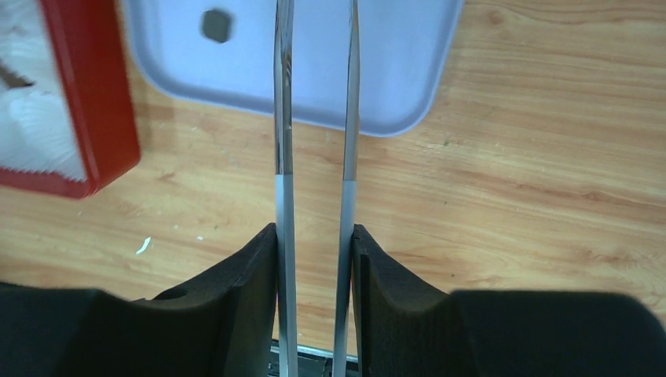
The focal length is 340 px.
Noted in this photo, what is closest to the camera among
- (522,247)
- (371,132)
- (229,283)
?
(229,283)

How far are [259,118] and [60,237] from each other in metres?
0.292

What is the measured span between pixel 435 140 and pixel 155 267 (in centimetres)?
32.7

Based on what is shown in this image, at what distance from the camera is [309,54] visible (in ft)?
0.786

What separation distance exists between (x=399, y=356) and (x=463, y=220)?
0.837 feet

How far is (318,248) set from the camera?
0.330 m

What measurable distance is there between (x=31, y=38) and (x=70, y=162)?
3.88 inches

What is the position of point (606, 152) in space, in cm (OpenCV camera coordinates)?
(20.2, -2.5, 24.4)

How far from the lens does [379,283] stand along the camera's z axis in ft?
0.261

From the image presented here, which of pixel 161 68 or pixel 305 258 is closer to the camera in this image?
pixel 161 68

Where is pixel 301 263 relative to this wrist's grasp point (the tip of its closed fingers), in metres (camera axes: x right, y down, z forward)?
(-0.023, 0.058, 0.193)

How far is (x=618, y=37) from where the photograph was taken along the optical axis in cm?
20.9

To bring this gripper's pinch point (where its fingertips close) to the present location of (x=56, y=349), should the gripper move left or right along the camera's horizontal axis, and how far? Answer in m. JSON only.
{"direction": "left", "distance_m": 0.019}

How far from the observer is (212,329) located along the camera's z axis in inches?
2.43

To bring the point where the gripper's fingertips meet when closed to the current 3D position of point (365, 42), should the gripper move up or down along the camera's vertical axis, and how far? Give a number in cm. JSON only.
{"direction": "up", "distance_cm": 11.8}

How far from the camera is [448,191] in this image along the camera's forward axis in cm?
27.8

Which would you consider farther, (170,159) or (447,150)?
(170,159)

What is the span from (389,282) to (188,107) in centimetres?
25.1

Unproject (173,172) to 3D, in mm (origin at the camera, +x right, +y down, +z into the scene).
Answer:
(-144, -13, 311)

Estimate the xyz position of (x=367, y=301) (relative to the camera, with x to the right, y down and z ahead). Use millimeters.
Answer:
(10, 32, 93)

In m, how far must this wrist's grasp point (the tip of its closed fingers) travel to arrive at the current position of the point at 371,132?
0.123

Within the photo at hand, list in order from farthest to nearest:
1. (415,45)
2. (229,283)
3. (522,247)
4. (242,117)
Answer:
(522,247) → (242,117) → (415,45) → (229,283)

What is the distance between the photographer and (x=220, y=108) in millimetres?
273

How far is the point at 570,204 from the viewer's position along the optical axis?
26.8 centimetres

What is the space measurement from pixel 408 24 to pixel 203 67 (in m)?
0.152

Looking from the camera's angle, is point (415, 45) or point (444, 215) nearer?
point (415, 45)

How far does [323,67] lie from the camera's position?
0.796ft
